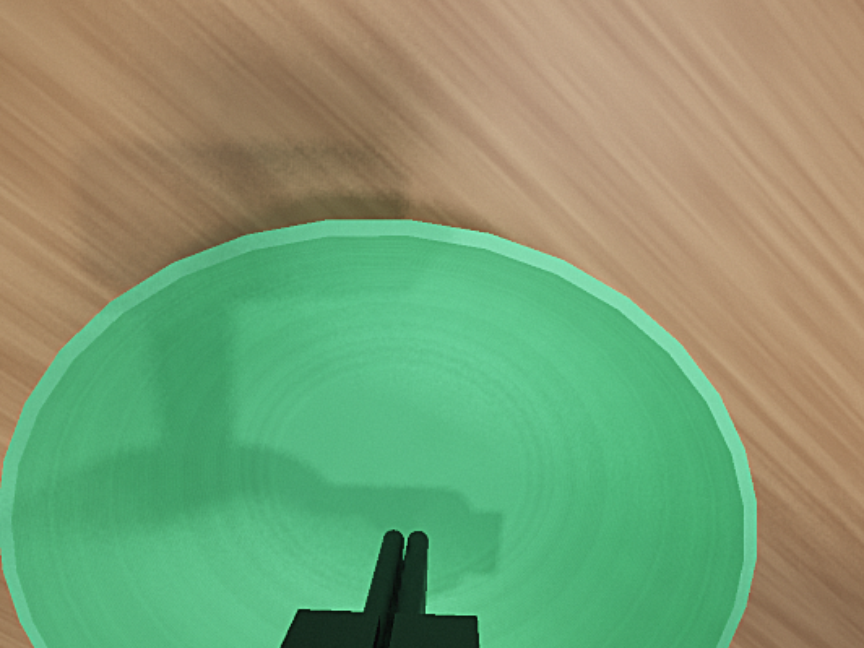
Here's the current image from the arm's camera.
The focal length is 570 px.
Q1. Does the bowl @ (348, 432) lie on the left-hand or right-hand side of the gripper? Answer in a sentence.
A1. Relative to the end effector, the bowl @ (348, 432) falls on the left.

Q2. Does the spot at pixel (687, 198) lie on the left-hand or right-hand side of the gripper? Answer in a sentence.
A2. Relative to the end effector, the spot at pixel (687, 198) falls on the right.

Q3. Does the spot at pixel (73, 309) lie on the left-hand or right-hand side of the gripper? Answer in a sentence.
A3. Relative to the end effector, the spot at pixel (73, 309) falls on the left.

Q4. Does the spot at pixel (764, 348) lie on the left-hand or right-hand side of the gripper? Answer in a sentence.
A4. Relative to the end effector, the spot at pixel (764, 348) falls on the right.

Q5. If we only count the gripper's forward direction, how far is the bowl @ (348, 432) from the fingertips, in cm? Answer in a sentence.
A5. The fingertips would draw level with the bowl @ (348, 432) after a forward move of 2.0 cm.

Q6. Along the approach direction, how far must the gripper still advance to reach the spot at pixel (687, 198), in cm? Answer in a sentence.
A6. To be level with the spot at pixel (687, 198), the gripper must still advance 0.9 cm.

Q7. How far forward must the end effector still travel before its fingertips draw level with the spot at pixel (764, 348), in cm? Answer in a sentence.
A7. The axial distance from the jaws to the spot at pixel (764, 348) is 2.0 cm.

